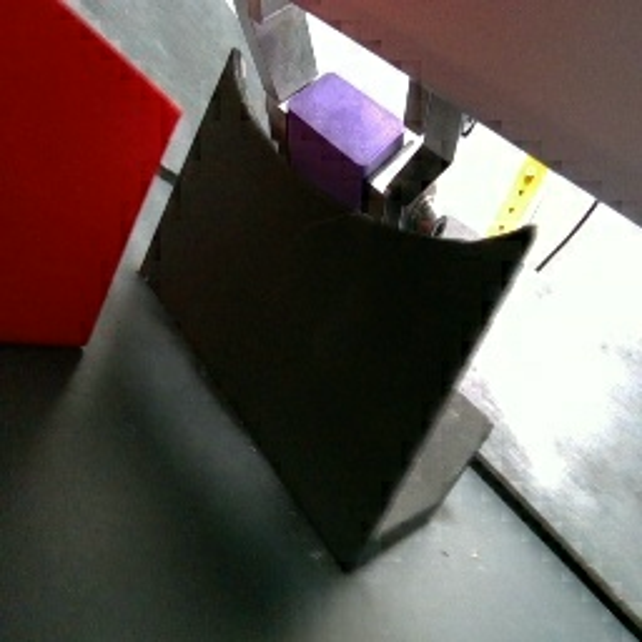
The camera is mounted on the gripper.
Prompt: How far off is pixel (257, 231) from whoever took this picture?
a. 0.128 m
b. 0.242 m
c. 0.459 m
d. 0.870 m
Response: a

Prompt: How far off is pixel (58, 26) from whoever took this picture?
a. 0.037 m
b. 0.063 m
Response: b

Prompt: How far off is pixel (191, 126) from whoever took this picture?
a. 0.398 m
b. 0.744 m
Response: a

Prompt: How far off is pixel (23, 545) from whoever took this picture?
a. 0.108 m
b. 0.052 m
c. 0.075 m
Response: b

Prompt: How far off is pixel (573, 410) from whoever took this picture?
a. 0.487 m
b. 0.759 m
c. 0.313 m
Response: c

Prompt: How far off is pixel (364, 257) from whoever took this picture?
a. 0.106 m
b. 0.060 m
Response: a

